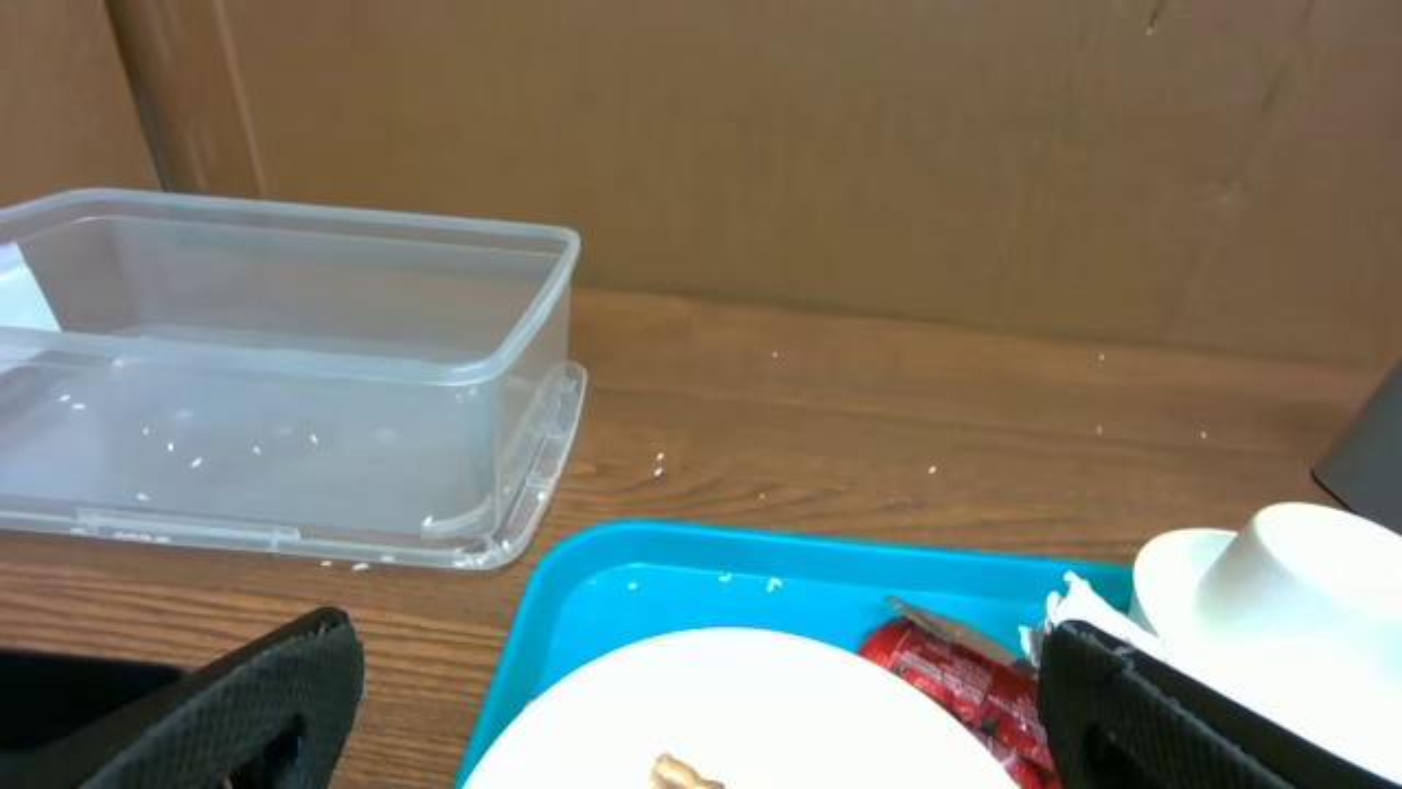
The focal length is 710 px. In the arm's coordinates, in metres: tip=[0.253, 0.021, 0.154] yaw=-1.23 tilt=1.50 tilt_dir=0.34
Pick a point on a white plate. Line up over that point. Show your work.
White plate: at (756, 702)
Spot straight below the gripper: below the picture
Error right in the picture ≈ 0.033 m
Error up in the picture ≈ 0.104 m
Picture right, in the arm's axes = (cos(yaw), sin(yaw)) = (cos(-1.23), sin(-1.23)) = (0.334, -0.942)
Picture up, in the arm's axes = (-sin(yaw), cos(yaw)) = (0.942, 0.334)
Move = error right × picture right + error up × picture up = 0.033 × (0.334, -0.942) + 0.104 × (0.942, 0.334) = (0.109, 0.004) m
Goal = tip + move = (0.253, 0.021) + (0.109, 0.004) = (0.362, 0.025) m
Distance to move = √(0.109² + 0.004²) = 0.109 m
Lined up already (within 0.02 m)? 0.109 ≥ 0.02, so no
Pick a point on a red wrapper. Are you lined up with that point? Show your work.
Red wrapper: at (975, 687)
Spot straight below the gripper: below the picture
Error right in the picture ≈ 0.118 m
Error up in the picture ≈ 0.115 m
Picture right, in the arm's axes = (cos(yaw), sin(yaw)) = (cos(-1.23), sin(-1.23)) = (0.334, -0.942)
Picture up, in the arm's axes = (-sin(yaw), cos(yaw)) = (0.942, 0.334)
Move = error right × picture right + error up × picture up = 0.118 × (0.334, -0.942) + 0.115 × (0.942, 0.334) = (0.148, -0.073) m
Goal = tip + move = (0.253, 0.021) + (0.148, -0.073) = (0.401, -0.052) m
Distance to move = √(0.148² + (-0.073)²) = 0.165 m
Lined up (within 0.02 m)? 0.165 ≥ 0.02, so no
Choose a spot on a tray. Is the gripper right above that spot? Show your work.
Tray: at (640, 579)
Spot straight below the gripper: below the picture
Error right in the picture ≈ -0.015 m
Error up in the picture ≈ 0.176 m
Picture right, in the arm's axes = (cos(yaw), sin(yaw)) = (cos(-1.23), sin(-1.23)) = (0.334, -0.942)
Picture up, in the arm's axes = (-sin(yaw), cos(yaw)) = (0.942, 0.334)
Move = error right × picture right + error up × picture up = -0.015 × (0.334, -0.942) + 0.176 × (0.942, 0.334) = (0.161, 0.073) m
Goal = tip + move = (0.253, 0.021) + (0.161, 0.073) = (0.414, 0.094) m
Distance to move = √(0.161² + 0.073²) = 0.177 m
Lined up (within 0.02 m)? 0.177 ≥ 0.02, so no
